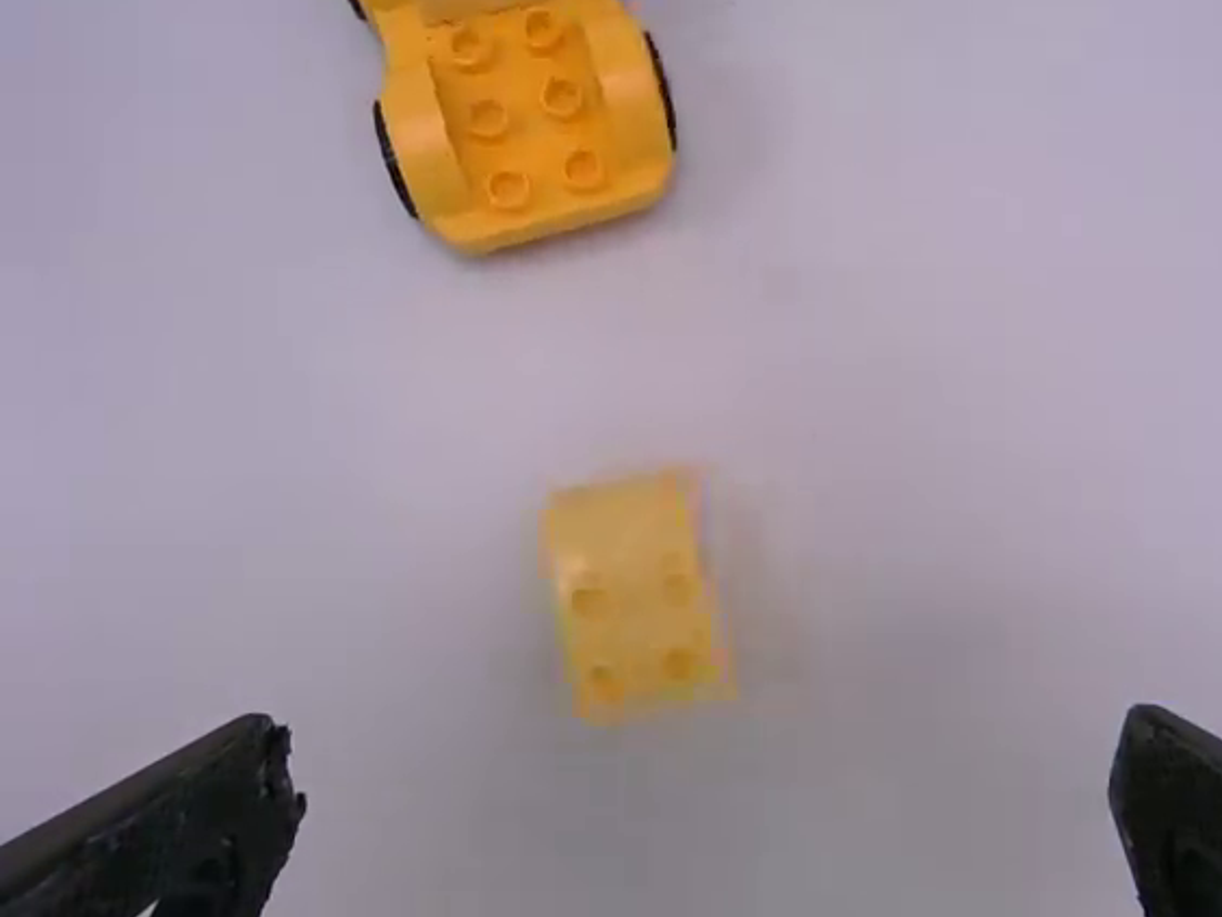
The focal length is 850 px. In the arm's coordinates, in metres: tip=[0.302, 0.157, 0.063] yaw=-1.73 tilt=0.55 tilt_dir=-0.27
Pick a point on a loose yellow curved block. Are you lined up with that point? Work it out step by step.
Loose yellow curved block: pixel (633, 595)
Where the gripper would land: (678, 660)
Gap right in the picture ~ -0.008 m
Gap up in the picture ~ 0.013 m
Picture right, in the arm's axes = (cos(yaw), sin(yaw)) = (cos(-1.73), sin(-1.73)) = (-0.159, -0.987)
Picture up, in the arm's axes = (-sin(yaw), cos(yaw)) = (0.987, -0.159)
Move = gap right * picture right + gap up * picture up = -0.008 * (-0.159, -0.987) + 0.013 * (0.987, -0.159) = (0.014, 0.006) m
Goal = tip + move = (0.302, 0.157) + (0.014, 0.006) = (0.316, 0.163) m
Distance to move = sqrt(0.014**2 + 0.006**2) = 0.015 m
Lined up (within 0.02 m)? 0.015 < 0.02, so yes
